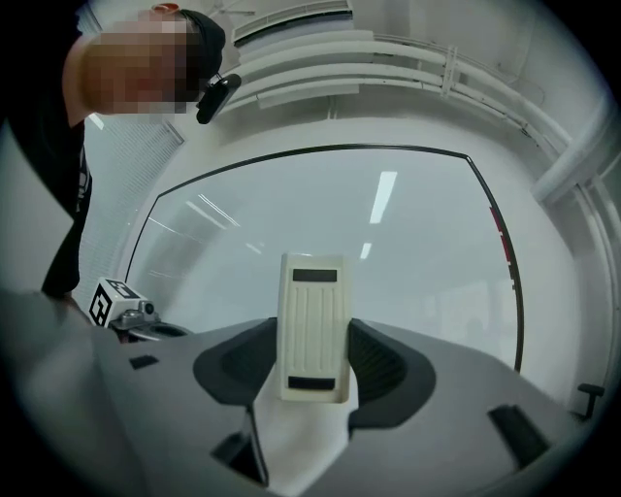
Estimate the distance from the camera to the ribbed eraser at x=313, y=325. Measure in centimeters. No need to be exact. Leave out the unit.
10
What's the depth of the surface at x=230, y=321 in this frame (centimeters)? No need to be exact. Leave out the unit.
22
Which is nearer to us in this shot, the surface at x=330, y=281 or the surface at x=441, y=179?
surface at x=330, y=281
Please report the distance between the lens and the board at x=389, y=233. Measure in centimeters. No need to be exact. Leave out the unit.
22
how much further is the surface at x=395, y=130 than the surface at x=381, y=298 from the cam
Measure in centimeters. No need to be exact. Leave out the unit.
58
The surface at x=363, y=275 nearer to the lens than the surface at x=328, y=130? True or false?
True.
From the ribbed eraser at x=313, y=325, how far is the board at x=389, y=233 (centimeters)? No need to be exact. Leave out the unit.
19
